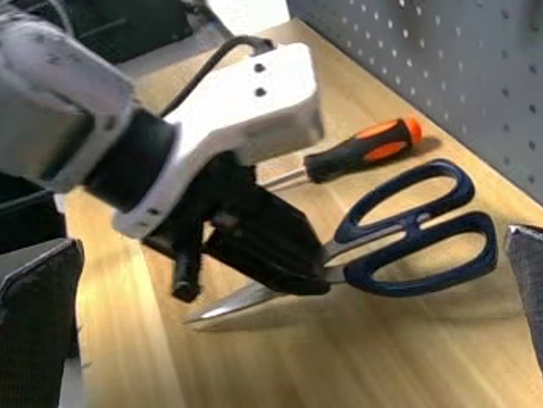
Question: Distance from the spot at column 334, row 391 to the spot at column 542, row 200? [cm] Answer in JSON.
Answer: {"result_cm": 17.5}

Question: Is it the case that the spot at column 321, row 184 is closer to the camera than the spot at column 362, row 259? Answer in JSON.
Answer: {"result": false}

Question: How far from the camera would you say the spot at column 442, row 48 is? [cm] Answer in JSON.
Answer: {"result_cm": 42.7}

